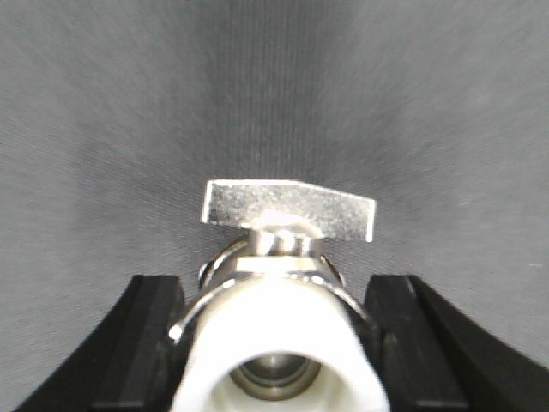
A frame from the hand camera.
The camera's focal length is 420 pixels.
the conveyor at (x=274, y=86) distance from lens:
19.4 centimeters
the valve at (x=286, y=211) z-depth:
11.3 centimeters
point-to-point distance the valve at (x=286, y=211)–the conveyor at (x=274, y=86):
9.7 centimeters
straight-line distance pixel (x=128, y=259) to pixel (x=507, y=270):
18.0 centimeters
